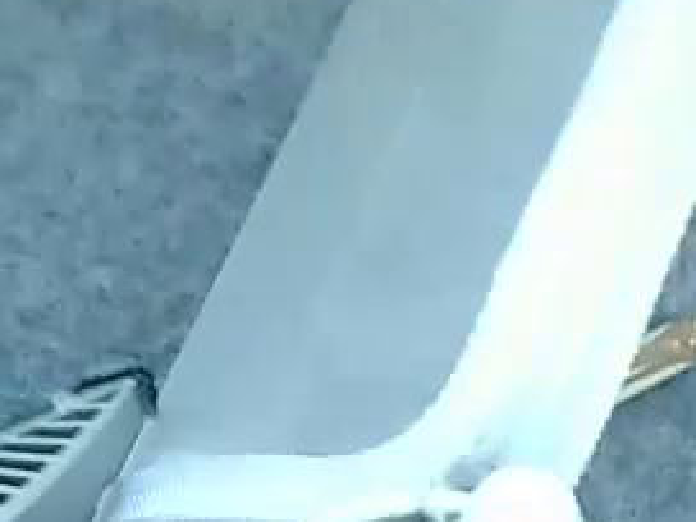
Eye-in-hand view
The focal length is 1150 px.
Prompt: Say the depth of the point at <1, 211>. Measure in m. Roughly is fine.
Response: 0.32

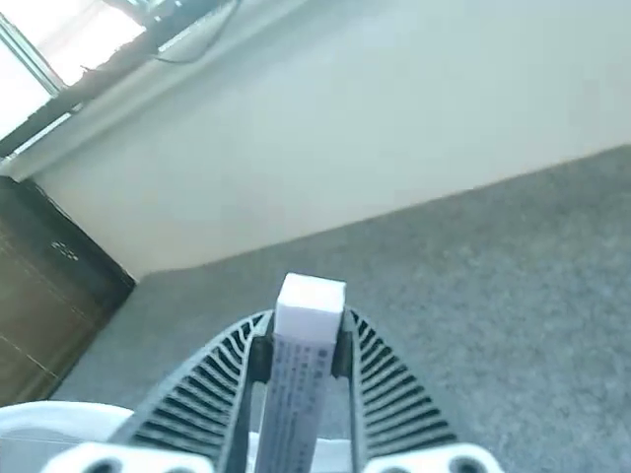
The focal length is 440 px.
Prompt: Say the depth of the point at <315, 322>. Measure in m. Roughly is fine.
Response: 0.11

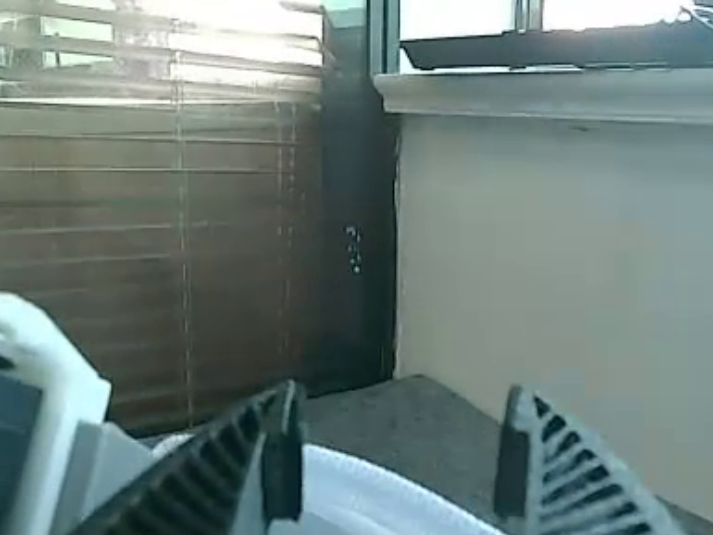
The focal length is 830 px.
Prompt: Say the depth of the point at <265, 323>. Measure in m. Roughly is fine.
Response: 0.73

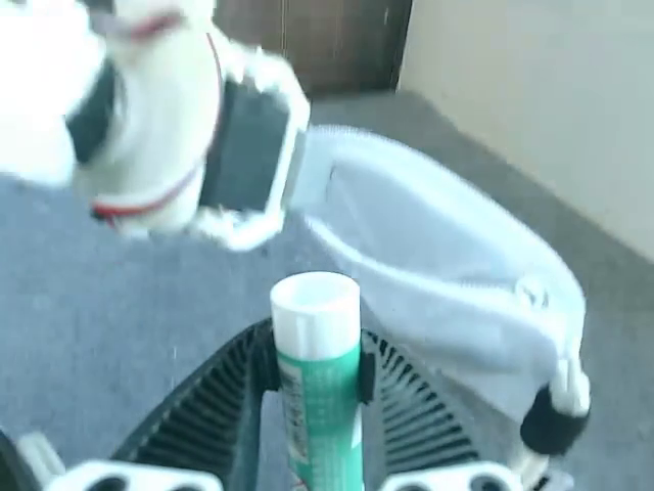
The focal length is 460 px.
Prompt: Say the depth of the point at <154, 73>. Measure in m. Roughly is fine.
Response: 0.12

